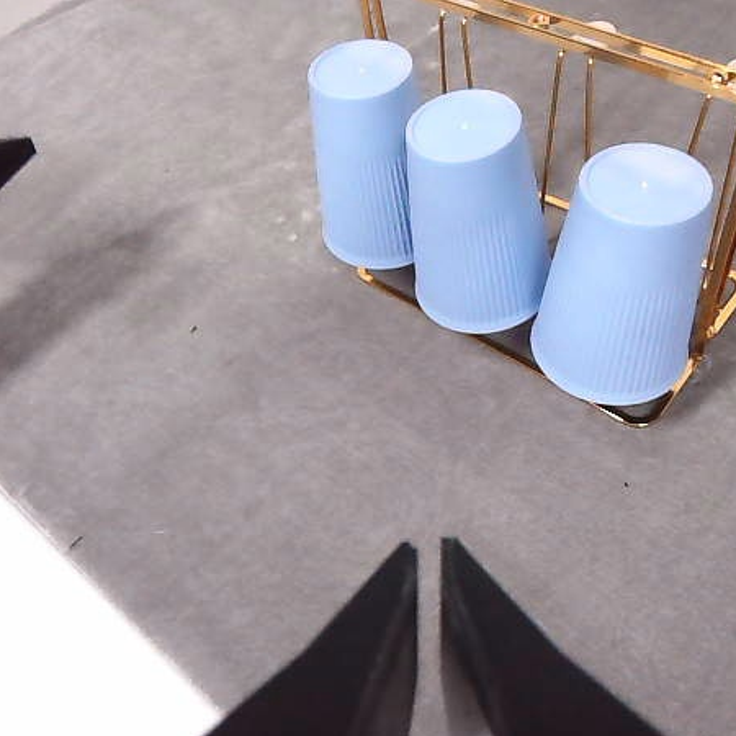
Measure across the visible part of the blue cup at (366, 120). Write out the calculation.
Physical size ~ 12.4 cm
Edge pixels: (359, 40), (380, 269)
Size in the image = sqrt((380 - 359)**2 + (269 - 40)**2) = 230 px
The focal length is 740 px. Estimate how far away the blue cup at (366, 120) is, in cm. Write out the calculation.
Distance = focal length * physical size / size in the image = 740 * 12.4 / 230 = 39.9 cm
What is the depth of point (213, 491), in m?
0.43
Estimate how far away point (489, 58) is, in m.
0.63
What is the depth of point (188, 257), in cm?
54.6
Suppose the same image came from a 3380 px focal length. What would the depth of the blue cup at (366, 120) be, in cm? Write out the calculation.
Distance = focal length * physical size / size in the image = 3380 * 12.4 / 230 = 182.2 cm
